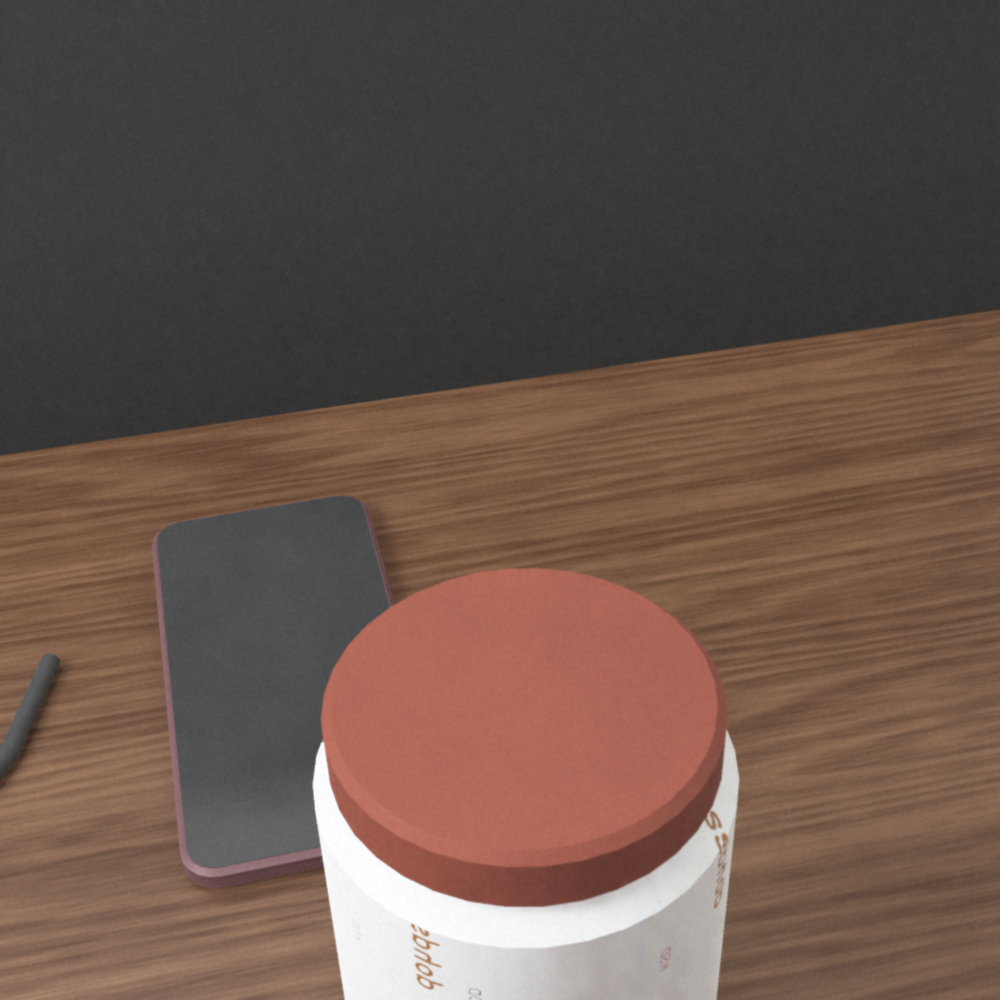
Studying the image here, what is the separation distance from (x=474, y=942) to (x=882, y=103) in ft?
2.254

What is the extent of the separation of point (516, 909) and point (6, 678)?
0.284 metres

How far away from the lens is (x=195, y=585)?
520 mm

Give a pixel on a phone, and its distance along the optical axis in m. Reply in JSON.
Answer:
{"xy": [257, 673], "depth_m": 0.487}

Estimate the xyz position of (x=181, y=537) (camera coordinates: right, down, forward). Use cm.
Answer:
(-11.2, 1.3, 54.0)

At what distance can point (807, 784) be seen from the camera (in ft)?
1.496

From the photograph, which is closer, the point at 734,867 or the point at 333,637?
the point at 734,867

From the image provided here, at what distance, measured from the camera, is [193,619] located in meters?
0.507

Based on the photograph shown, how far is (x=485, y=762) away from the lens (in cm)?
27.3

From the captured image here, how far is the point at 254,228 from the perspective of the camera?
0.814 m

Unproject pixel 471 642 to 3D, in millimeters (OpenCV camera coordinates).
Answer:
(-6, 28, 297)

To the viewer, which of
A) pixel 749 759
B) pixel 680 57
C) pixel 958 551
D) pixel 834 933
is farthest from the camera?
pixel 680 57

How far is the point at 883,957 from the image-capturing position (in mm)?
409

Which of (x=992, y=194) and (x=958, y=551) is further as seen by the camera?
(x=992, y=194)

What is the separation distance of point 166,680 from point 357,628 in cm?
6.3

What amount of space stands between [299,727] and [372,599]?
0.060 meters

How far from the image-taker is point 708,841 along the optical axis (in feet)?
0.922

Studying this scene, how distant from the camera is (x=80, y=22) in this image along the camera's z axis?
2.393ft
